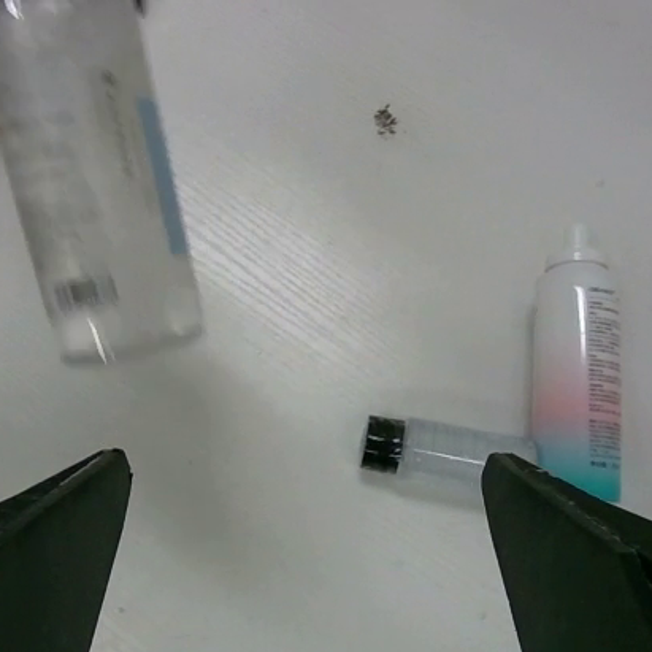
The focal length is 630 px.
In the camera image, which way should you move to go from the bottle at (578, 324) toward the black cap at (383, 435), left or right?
left
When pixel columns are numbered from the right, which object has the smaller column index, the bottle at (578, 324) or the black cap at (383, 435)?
the bottle
